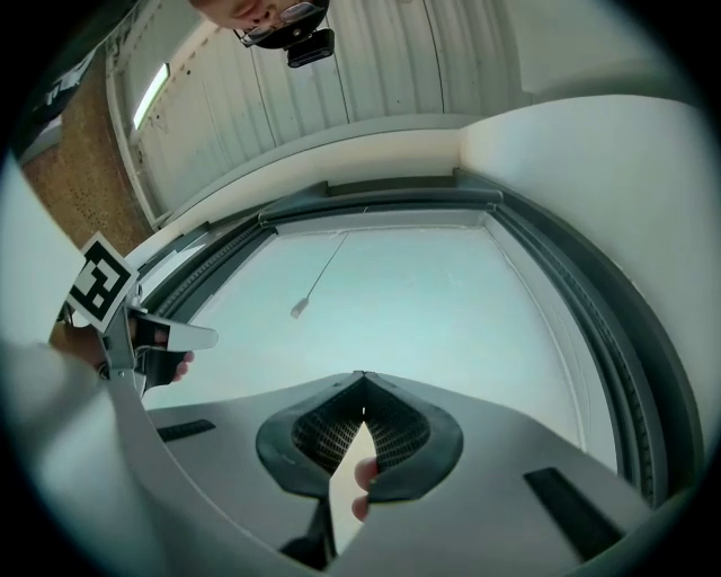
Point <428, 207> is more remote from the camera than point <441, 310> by 16.7cm.
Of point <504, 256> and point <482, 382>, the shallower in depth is point <482, 382>.
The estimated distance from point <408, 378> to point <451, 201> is 45.9cm.
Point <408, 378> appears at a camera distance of 18.9cm.
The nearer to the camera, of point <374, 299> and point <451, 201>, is point <374, 299>.
